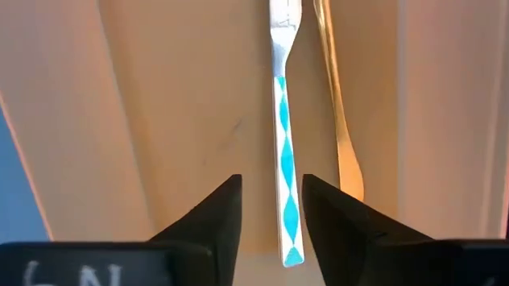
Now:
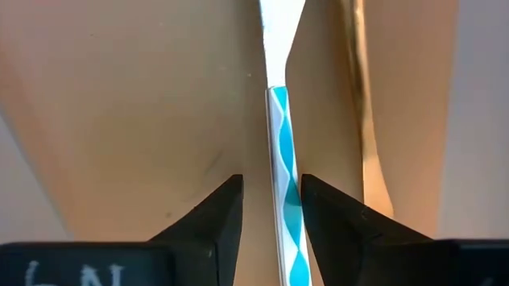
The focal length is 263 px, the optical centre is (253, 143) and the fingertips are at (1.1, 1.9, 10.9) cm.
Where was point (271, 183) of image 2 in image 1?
[272, 143]
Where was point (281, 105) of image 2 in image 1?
[281, 88]
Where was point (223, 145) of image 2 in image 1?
[243, 114]
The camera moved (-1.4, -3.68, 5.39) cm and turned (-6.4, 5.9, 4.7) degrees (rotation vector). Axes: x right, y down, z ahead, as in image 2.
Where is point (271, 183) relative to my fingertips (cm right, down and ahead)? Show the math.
In image 1: (272, 143)
Lens distortion: small
With the camera's turn undone = (272, 143) rotated by (6.4, -5.9, -4.7) degrees = (244, 113)
Parallax in y = 113 - 183 = -70 px
Pixels from centre = 113 - 143 = -30 px
Depth = (focal length × move down - pixels from centre × move ahead) / parallax = (263 × (-3.68) - (-30) × 5.39) / (-70) = (-967.84 - (-161.7)) / (-70) = -806.14 / (-70) = 11.5 cm
Right of the camera = (x - centre x) × depth / focal length = (271 - 253) × 11.5 / 263 = 0.8 cm
Down from the camera = (y - centre y) × depth / focal length = (183 - 143) × 11.5 / 263 = 1.7 cm
Offset = (right, down, depth) - fingertips = (0.8, 1.7, 11.5) - (1.1, 1.9, 10.9) = (-0.3, -0.2, 0.6) cm
Between the fingers? maybe
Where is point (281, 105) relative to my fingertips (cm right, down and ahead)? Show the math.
In image 1: (281, 88)
Lens distortion: small
With the camera's turn undone = (281, 88) rotated by (6.4, -5.9, -4.7) degrees = (248, 56)
Parallax in y = 56 - 105 = -49 px
Pixels from centre = 56 - 143 = -87 px
Depth = (focal length × move down - pixels from centre × move ahead) / parallax = (263 × (-3.68) - (-87) × 5.39) / (-49) = (-967.84 - (-468.93)) / (-49) = -498.91 / (-49) = 10.2 cm
Right of the camera = (x - centre x) × depth / focal length = (281 - 253) × 10.2 / 263 = 1.1 cm
Down from the camera = (y - centre y) × depth / focal length = (105 - 143) × 10.2 / 263 = -1.5 cm
Offset = (right, down, depth) - fingertips = (1.1, -1.5, 10.2) - (1.1, 1.9, 10.9) = (0.0, -3.4, -0.7) cm
Between the fingers? no
